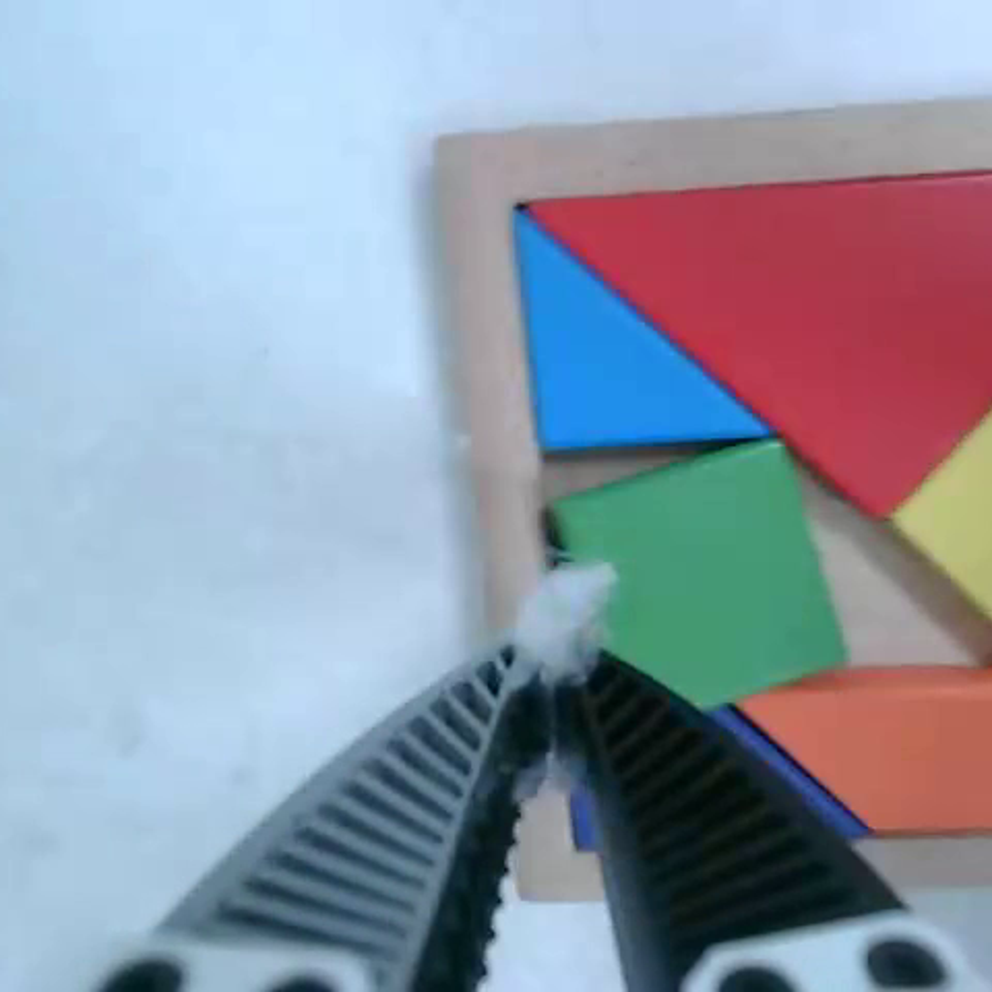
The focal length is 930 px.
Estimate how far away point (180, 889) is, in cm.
16.5
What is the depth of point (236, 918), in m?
0.08
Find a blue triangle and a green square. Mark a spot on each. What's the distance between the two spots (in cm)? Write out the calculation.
Blue triangle: at (614, 387), depth ≈ 13.9 cm
Green square: at (720, 610), depth ≈ 14.4 cm
Offset in the image plane ≈ 3.8 cm
Depth offset = 14.4 - 13.9 = 0.5 cm
Straight-line distance = √(offset in the image plane² + depth offset²) = √(3.8² + 0.5²) = 3.8 cm
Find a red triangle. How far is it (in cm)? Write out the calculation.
Pixel: (866, 311)
Edge pixels: (871, 181), (891, 509)
Apparent size = √((891 - 871)² + (509 - 181)²) = 329 px
Actual size ≈ 4.8 cm
Distance from the camera = focal length × actual size / apparent size = 930 × 4.8 / 329 = 13.6 cm
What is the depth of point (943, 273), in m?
0.14
